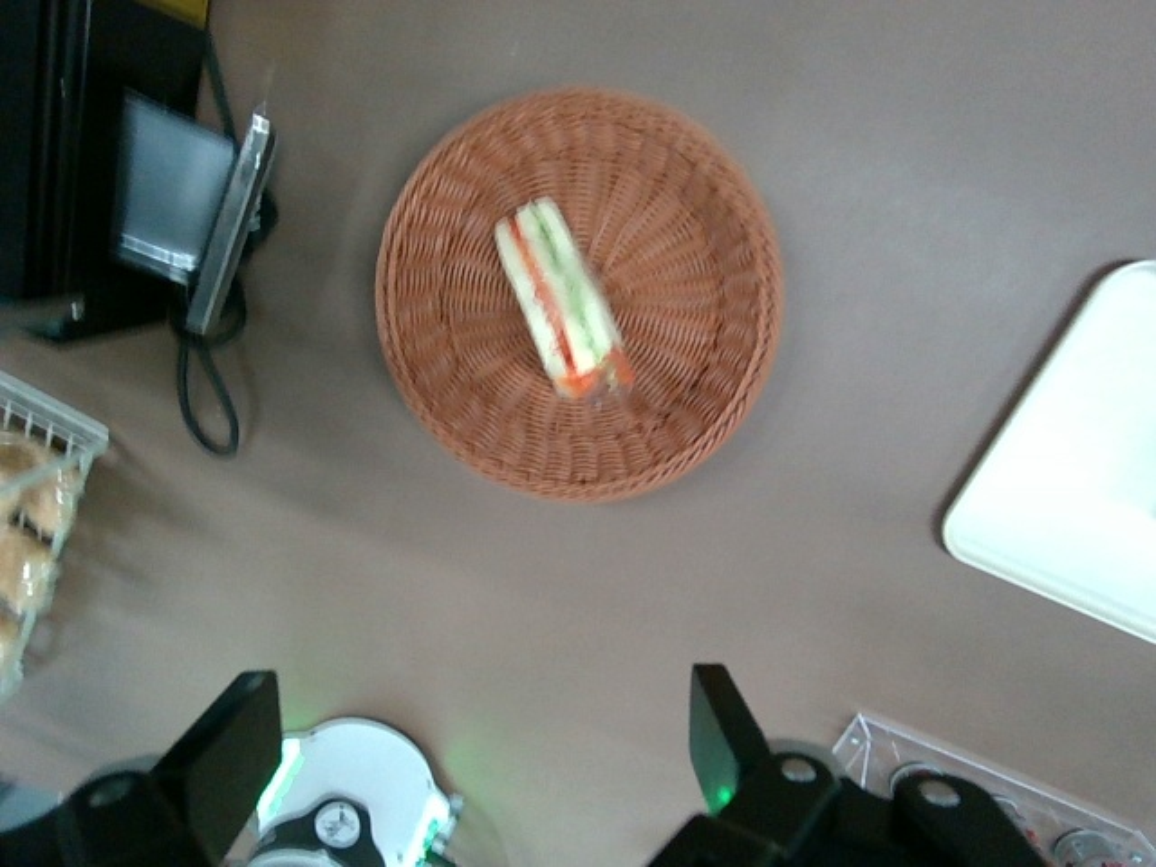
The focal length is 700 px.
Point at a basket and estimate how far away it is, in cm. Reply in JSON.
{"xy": [454, 372], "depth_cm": 56.2}
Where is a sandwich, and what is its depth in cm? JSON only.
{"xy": [564, 307], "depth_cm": 45.8}
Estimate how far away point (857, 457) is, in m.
0.58
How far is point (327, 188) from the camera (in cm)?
54.6
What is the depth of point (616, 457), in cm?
56.0
